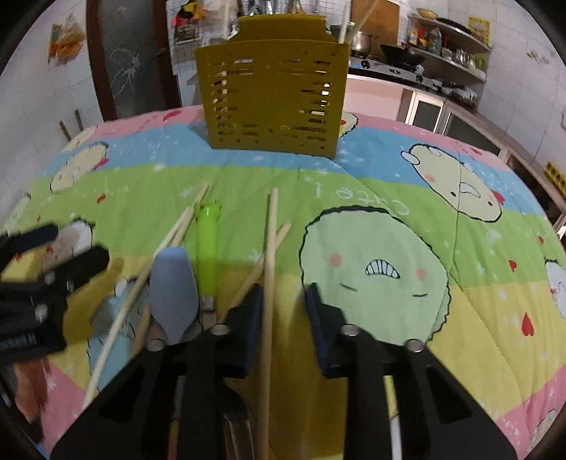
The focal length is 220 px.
Say the depth of the surface at (399,256). [cm] Digits only. Answer: 14.1
Say the depth of the gold slotted utensil holder @ (272,99). [cm] Digits only. Answer: 18.9
Say the depth of the surface at (433,174). [cm] Digits only. Answer: 21.0
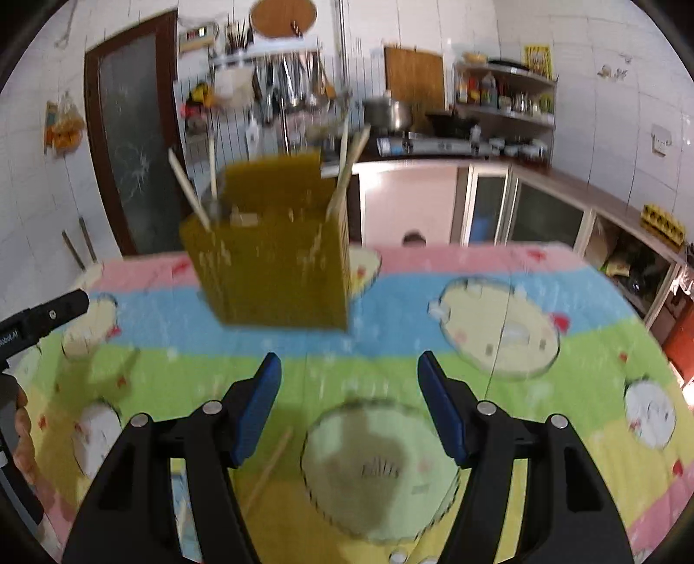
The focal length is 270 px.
Say the depth of the surface at (279,134). [cm] Digits only. Answer: 125.1
Say the depth of the surface at (278,446). [cm] Digits only. Answer: 17.2
Say the depth of the surface at (384,420). [cm] Digits only. Answer: 18.9
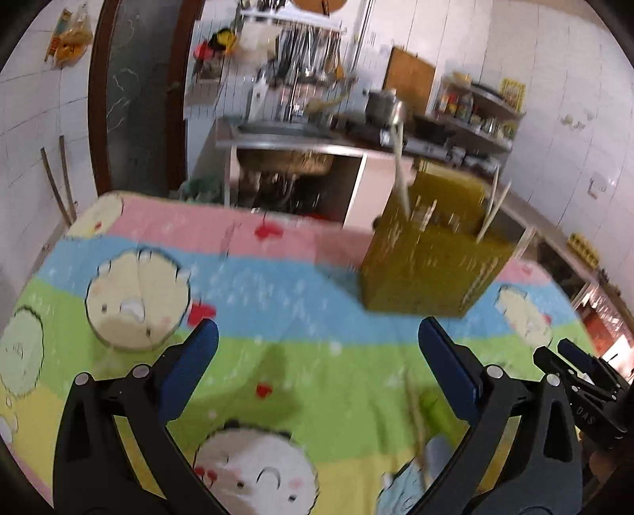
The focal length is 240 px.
Say the depth of the striped cartoon-print cloth @ (246,357). [cm] Digits only. Answer: 20.3
Say the depth of the surface at (454,314). [cm] Digits only. Answer: 28.5
Say the depth of the surface at (245,383). [cm] Digits only. Answer: 18.3
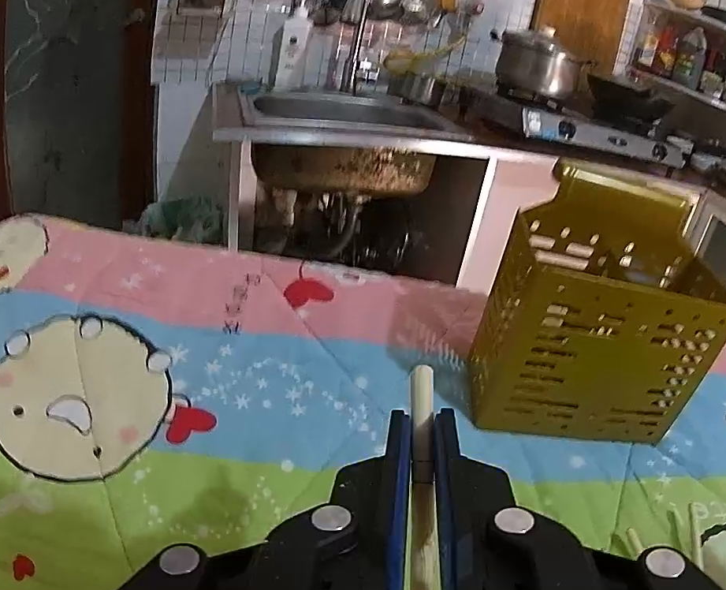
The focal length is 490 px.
Say the depth of the slotted yellow plastic basket @ (601,348). [cm] Digits only. Answer: 26.5
Say the depth of the surface at (624,71). [cm] Digits only. Answer: 163.0
Say the depth of the surface at (359,356). [cm] Digits only. Answer: 34.6
